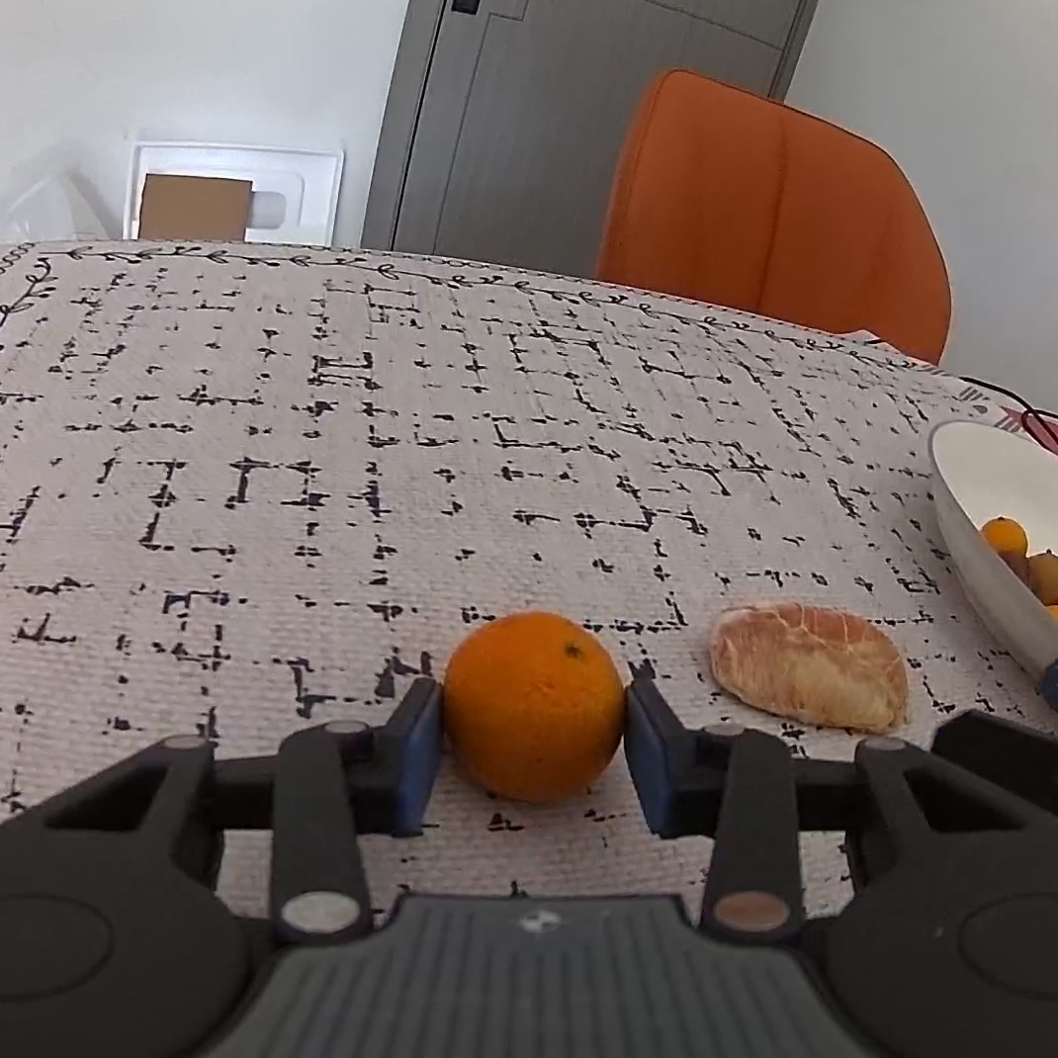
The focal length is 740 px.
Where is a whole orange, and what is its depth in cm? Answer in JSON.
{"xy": [531, 708], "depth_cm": 13.7}
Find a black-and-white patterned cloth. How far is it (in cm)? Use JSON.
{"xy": [125, 498], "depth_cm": 19.6}
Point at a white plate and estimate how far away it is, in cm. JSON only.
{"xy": [992, 472], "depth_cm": 33.0}
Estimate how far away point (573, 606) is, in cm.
21.2
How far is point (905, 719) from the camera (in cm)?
20.8
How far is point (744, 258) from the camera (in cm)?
73.1
